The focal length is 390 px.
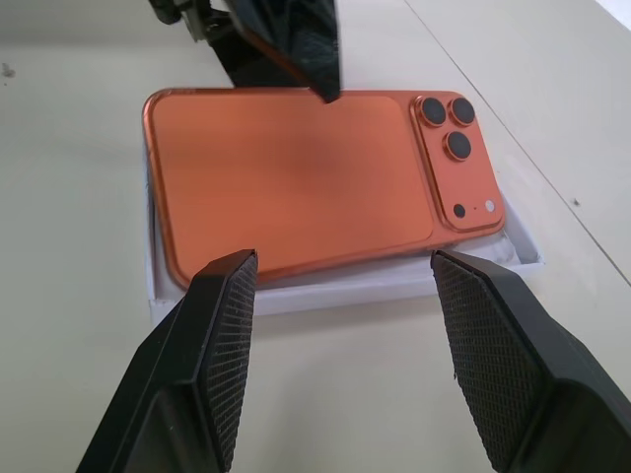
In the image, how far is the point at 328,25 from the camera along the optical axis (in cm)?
11.6

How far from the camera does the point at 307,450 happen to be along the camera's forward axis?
11.8 cm

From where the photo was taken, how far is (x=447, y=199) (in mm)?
190

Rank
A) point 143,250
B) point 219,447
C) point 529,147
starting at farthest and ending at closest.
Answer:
point 529,147 → point 143,250 → point 219,447

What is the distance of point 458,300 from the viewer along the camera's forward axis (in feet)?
0.28

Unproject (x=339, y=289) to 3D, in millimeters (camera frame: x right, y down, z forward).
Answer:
(12, 23, 165)

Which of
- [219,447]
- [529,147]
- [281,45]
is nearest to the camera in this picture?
[219,447]

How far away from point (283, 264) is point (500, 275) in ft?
0.28

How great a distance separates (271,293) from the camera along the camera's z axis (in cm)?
15.2

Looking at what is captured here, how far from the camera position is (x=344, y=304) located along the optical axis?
169 millimetres

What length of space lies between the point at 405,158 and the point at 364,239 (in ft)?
0.17

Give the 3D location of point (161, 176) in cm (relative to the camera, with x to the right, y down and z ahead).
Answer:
(-5.5, -2.2, 14.2)

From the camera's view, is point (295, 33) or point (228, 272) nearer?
point (228, 272)

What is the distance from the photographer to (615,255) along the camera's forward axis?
0.798 feet

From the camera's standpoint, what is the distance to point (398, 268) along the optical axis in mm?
190

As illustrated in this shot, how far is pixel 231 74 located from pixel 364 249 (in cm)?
9.6

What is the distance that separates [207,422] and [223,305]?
0.062 feet

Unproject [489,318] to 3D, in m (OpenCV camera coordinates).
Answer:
(0.032, 0.015, 0.070)

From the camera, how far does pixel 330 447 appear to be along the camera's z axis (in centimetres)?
12.2

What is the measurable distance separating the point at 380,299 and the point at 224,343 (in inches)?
4.68

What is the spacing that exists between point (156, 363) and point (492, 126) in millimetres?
303

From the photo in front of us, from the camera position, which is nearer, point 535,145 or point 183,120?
point 183,120

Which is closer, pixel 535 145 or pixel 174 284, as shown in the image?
pixel 174 284
